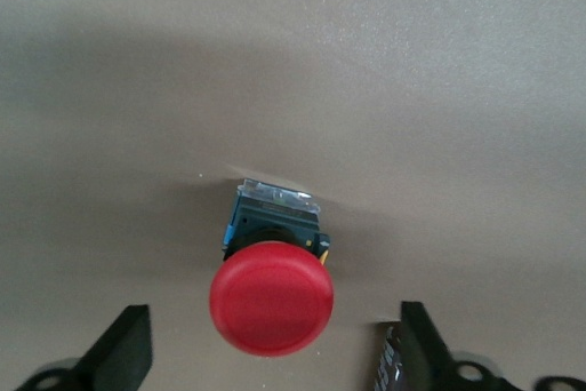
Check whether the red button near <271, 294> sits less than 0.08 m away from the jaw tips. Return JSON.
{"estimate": true}
